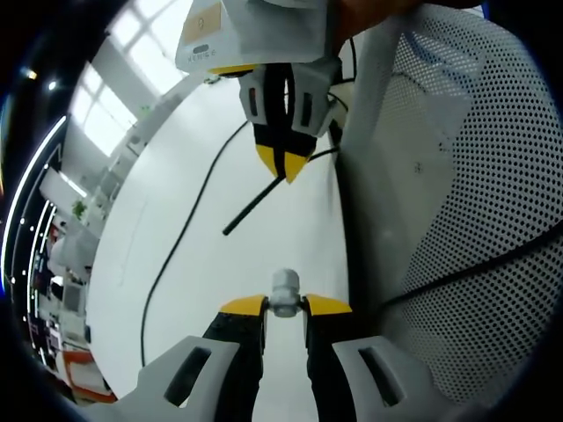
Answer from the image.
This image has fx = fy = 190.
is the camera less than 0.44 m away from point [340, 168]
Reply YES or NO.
YES.
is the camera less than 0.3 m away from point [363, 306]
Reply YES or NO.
YES.
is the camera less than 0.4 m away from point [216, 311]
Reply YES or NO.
YES.
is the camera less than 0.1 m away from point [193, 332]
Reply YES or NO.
NO.
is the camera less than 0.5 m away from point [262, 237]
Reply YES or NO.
YES.
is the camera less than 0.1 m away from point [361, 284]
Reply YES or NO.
NO.
